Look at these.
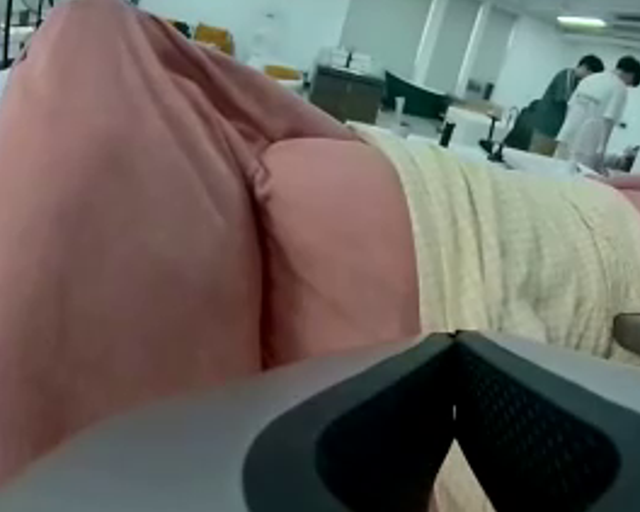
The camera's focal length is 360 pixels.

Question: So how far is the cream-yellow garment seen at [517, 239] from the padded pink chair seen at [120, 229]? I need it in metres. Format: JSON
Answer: {"result_m": 0.194}

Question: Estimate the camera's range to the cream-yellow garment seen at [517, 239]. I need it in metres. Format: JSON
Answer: {"result_m": 0.193}

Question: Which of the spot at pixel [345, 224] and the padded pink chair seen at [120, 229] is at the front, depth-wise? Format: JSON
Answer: {"result": "padded pink chair seen at [120, 229]"}

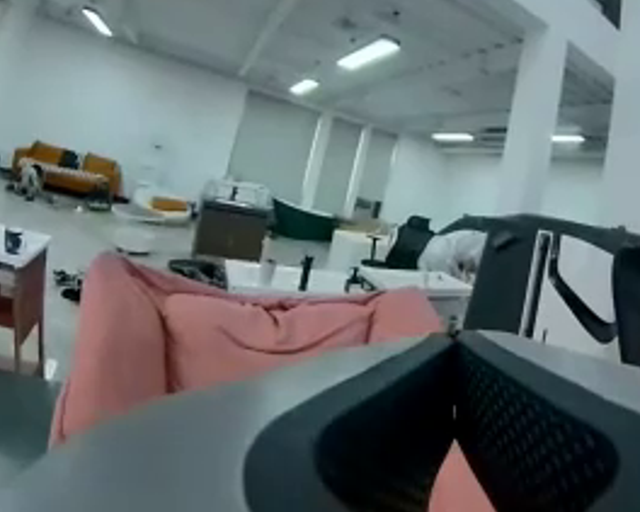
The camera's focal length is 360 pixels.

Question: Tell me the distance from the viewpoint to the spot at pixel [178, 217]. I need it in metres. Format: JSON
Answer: {"result_m": 5.880}

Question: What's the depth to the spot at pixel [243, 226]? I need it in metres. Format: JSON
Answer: {"result_m": 4.432}

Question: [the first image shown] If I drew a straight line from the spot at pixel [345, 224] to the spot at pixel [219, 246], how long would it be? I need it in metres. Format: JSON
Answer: {"result_m": 0.058}

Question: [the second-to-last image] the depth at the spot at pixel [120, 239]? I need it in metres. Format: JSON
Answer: {"result_m": 0.145}

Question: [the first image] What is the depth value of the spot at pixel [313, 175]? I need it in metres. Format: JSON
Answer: {"result_m": 0.192}

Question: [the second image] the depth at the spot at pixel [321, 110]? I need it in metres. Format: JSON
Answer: {"result_m": 6.104}

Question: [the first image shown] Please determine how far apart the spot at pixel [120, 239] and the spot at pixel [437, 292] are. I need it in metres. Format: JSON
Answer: {"result_m": 0.138}

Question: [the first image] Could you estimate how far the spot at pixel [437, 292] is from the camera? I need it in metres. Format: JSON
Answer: {"result_m": 0.177}

